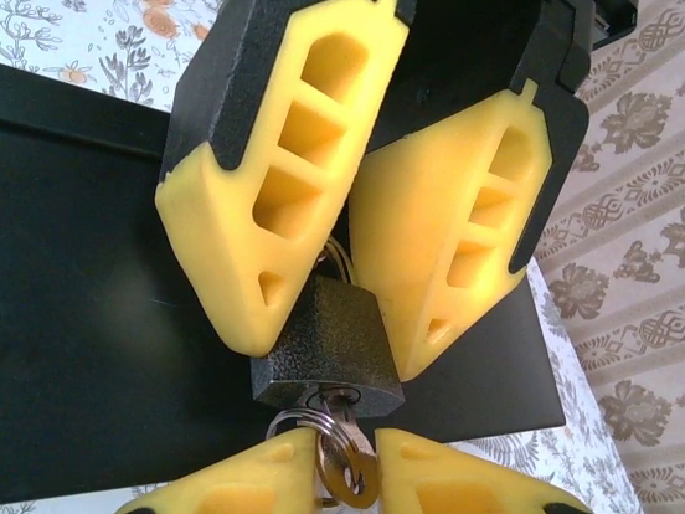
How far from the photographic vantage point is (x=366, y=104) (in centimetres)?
8.2

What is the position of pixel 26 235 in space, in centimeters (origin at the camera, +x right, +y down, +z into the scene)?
(-6.1, -0.4, 9.2)

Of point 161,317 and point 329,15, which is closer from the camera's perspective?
point 329,15

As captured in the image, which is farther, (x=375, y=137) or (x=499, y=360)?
(x=499, y=360)

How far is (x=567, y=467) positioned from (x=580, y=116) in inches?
16.95

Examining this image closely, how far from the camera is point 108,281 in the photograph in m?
0.099

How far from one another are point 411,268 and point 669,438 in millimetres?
524

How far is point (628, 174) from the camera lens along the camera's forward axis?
52.8cm

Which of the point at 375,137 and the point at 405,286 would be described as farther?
the point at 375,137

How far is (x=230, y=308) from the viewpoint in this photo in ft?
0.284

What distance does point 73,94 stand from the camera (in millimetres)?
107

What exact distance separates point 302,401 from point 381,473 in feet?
0.066

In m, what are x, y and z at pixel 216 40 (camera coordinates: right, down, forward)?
(-0.022, -0.038, 0.086)

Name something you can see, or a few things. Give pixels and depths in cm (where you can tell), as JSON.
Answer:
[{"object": "key ring", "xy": [310, 420]}, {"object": "brass-coloured key", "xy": [346, 466], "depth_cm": 8.7}, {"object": "padlock", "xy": [328, 358], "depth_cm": 9.0}, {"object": "shackle", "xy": [338, 262], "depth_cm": 12.1}]

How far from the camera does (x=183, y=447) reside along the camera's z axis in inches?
3.74

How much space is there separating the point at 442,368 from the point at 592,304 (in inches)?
18.75

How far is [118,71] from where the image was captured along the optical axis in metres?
0.355

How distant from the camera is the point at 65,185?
10.0 cm
